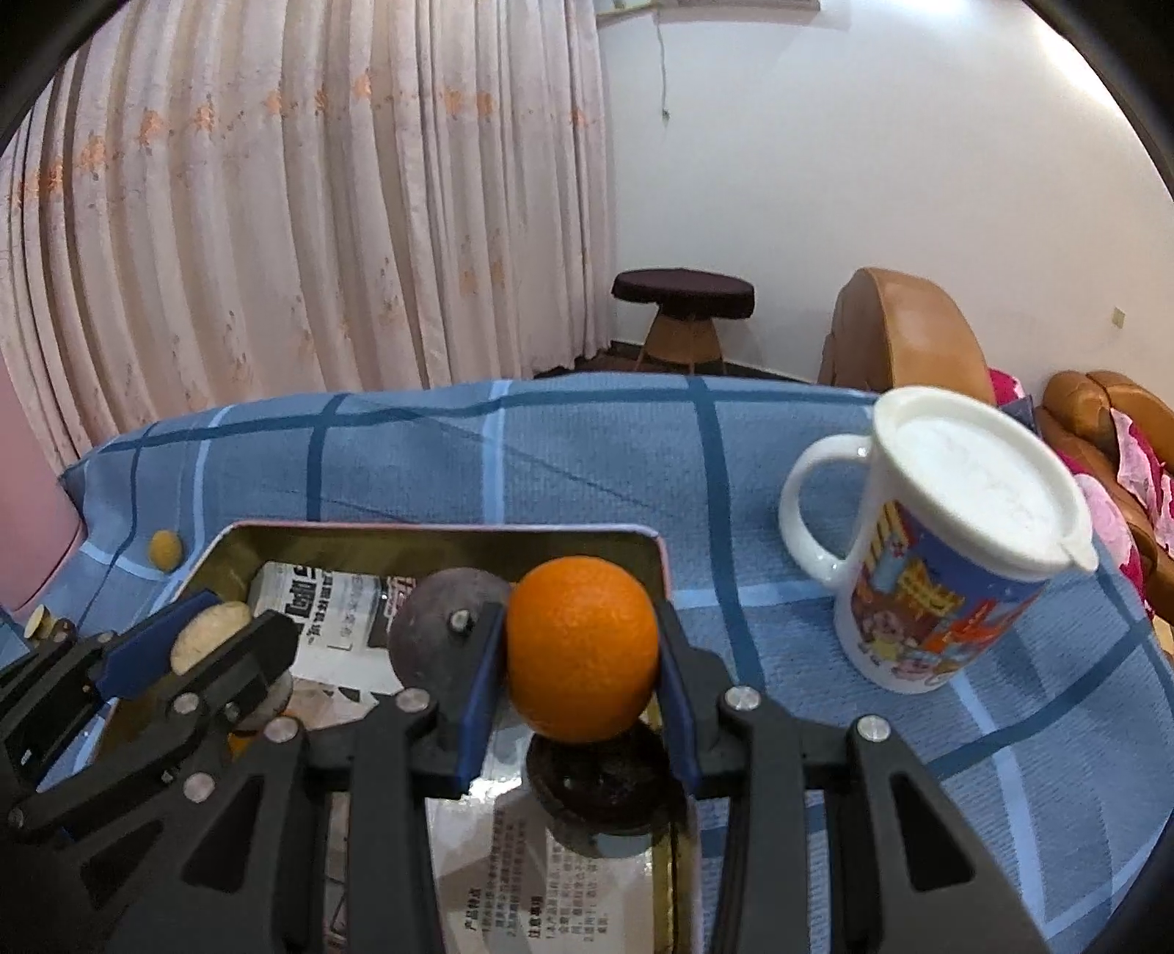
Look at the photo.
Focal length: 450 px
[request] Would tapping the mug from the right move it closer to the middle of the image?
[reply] yes
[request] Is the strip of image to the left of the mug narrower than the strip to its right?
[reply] no
